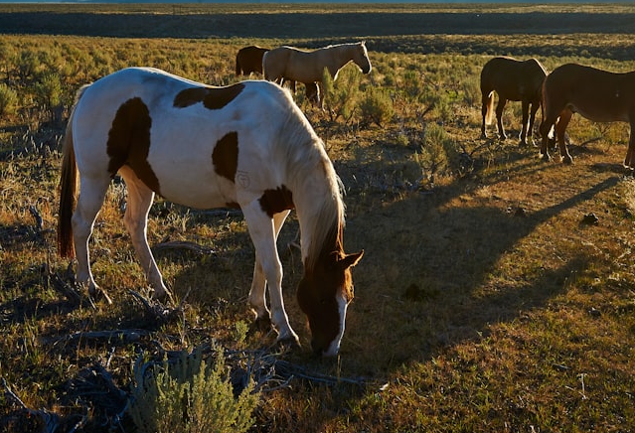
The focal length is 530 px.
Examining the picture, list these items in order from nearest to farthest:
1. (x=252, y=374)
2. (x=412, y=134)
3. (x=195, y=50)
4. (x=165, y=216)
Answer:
(x=252, y=374)
(x=165, y=216)
(x=412, y=134)
(x=195, y=50)

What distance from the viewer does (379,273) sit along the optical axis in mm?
6161

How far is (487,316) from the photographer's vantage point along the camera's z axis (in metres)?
5.51

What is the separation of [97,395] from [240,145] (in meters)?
2.08

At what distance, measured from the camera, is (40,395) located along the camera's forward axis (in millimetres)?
3572

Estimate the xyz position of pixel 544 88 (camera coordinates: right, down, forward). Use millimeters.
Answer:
(4684, -2687, 11465)

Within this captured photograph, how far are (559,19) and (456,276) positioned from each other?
70.8 m

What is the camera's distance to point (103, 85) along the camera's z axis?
4.59 metres

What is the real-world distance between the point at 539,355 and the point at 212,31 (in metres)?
53.5

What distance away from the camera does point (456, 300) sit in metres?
5.77

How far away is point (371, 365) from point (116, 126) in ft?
9.77

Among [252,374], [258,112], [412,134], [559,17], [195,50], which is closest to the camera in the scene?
[252,374]

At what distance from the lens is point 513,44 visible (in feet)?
137

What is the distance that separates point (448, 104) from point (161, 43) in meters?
23.9

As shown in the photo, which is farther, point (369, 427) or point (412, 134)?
point (412, 134)

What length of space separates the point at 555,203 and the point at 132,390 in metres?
7.59

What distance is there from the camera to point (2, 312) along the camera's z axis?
446 cm

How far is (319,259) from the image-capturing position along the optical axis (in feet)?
13.4

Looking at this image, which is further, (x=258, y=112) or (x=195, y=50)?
(x=195, y=50)

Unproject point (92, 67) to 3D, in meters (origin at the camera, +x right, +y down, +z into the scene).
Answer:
(-8.88, -5.91, 19.94)

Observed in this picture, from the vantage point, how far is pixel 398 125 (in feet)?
44.3

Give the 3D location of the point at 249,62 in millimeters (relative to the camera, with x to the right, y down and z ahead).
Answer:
(-2446, -5580, 18716)

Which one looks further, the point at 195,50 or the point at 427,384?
the point at 195,50
